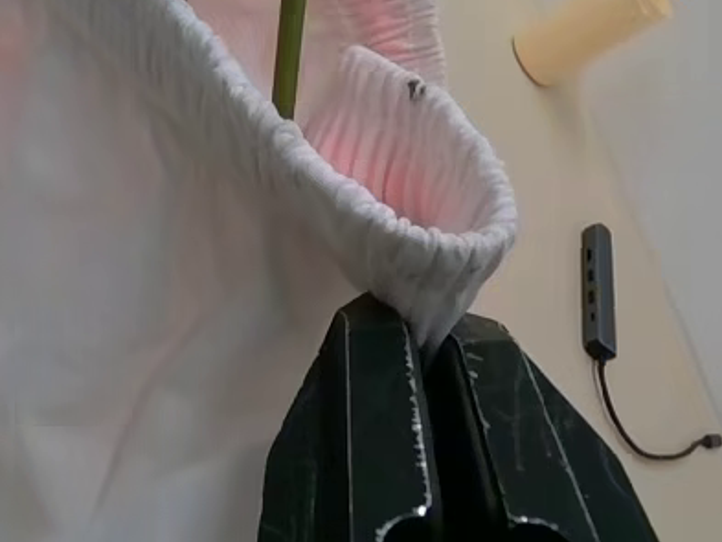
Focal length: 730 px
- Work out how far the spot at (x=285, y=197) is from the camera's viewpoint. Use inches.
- Looks like 3.4 in.
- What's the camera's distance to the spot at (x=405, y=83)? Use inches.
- Roughly 4.3 in from the viewpoint.
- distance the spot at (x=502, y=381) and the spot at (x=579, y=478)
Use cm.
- Straight line: 1.3 cm.
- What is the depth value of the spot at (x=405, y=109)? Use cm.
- The depth is 10.8 cm.
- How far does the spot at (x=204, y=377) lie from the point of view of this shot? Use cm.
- It's 12.2 cm away.
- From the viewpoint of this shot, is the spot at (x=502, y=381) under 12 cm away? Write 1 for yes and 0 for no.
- 1
